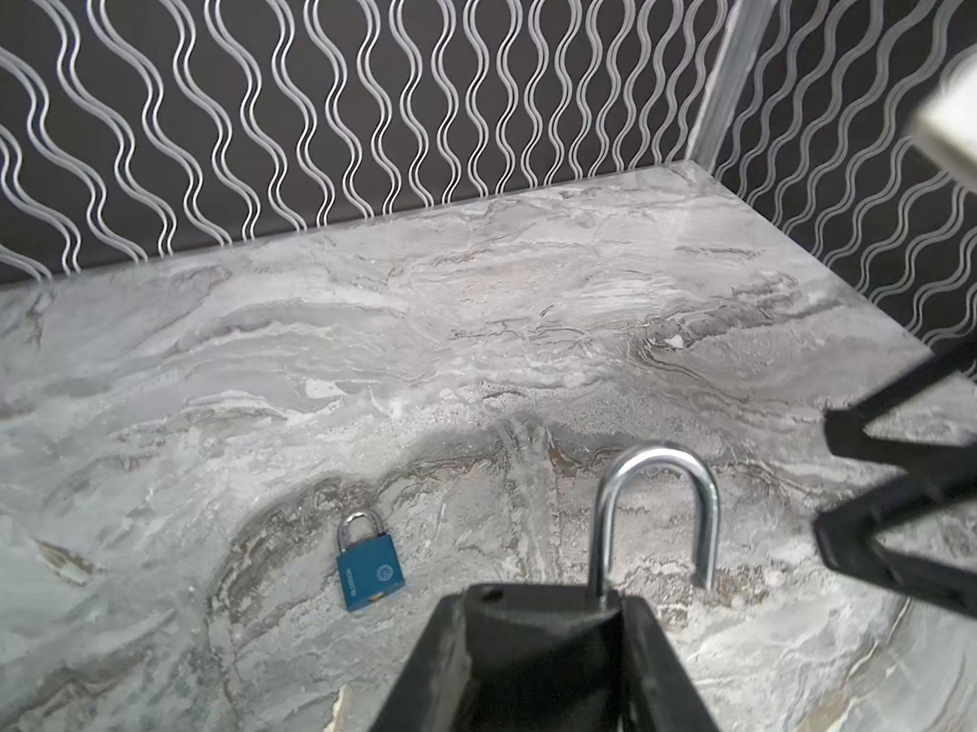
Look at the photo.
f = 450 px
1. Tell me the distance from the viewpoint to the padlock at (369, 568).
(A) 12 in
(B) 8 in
(A) 12 in
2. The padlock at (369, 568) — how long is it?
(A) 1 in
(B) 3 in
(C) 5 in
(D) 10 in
(B) 3 in
